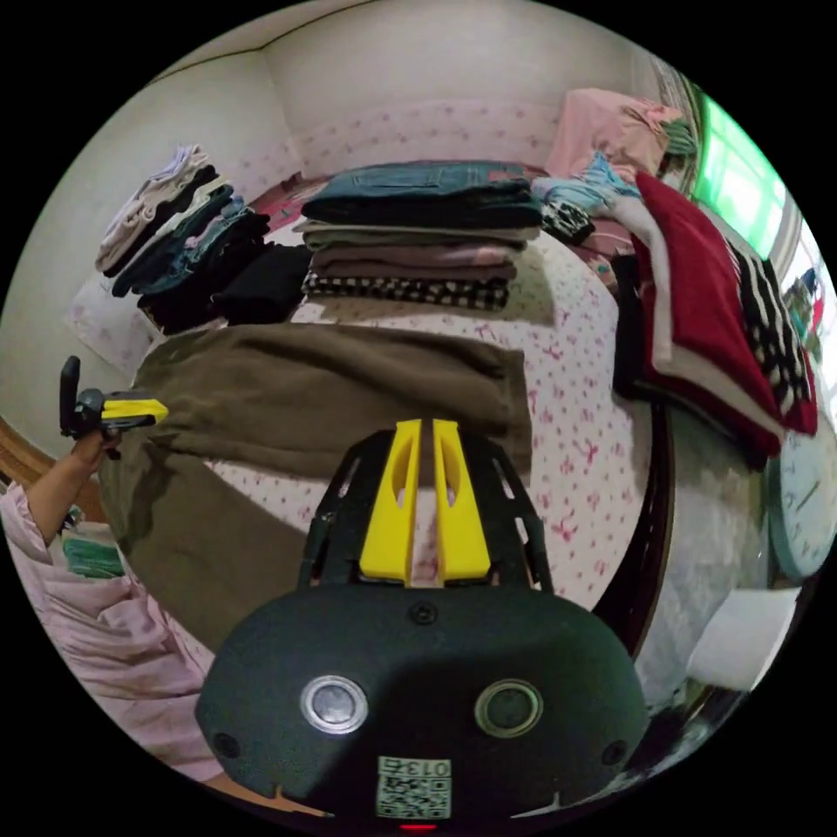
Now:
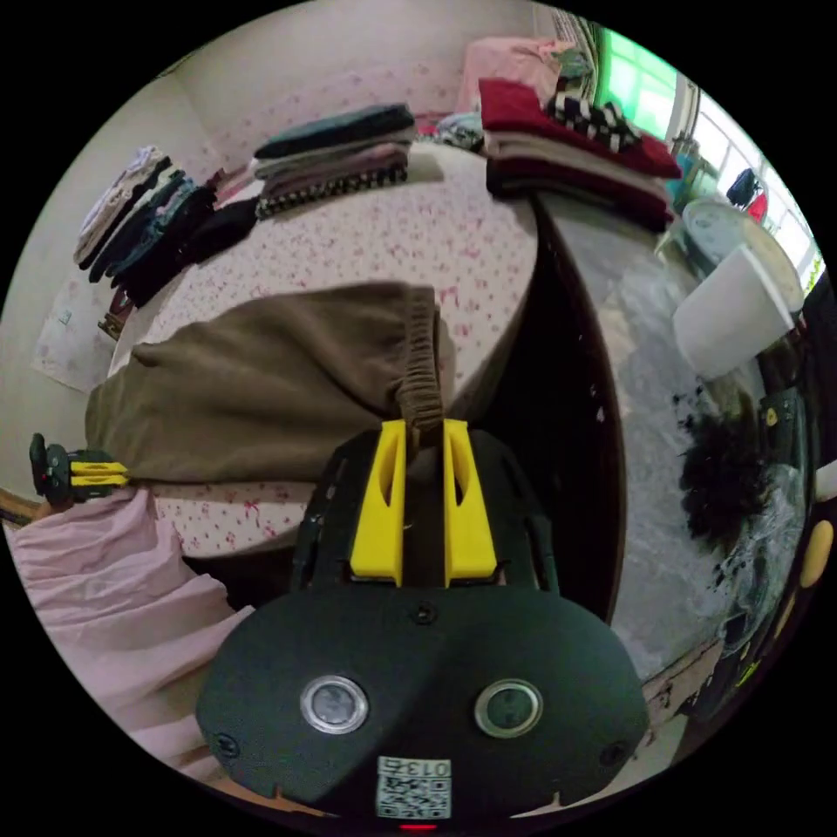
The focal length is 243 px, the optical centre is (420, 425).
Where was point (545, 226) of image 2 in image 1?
[657, 477]
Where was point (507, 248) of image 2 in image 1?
[606, 521]
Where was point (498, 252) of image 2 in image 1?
[594, 531]
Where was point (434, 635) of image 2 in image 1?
on the gripper
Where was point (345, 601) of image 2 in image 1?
on the gripper
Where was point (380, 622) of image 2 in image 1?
on the gripper
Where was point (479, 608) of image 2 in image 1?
on the gripper
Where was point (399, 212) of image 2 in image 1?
hidden
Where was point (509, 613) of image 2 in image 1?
on the gripper
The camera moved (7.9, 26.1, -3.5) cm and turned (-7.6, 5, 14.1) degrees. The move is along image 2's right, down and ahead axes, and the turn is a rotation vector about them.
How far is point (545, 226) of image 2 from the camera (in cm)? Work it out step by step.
Same point in image 1: (657, 477)
Lens distortion: too large to triangulate
Estimated depth ≈ 26.2 cm
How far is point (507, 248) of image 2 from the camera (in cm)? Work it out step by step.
Same point in image 1: (606, 521)
Lens distortion: too large to triangulate
Estimated depth ≈ 26.3 cm
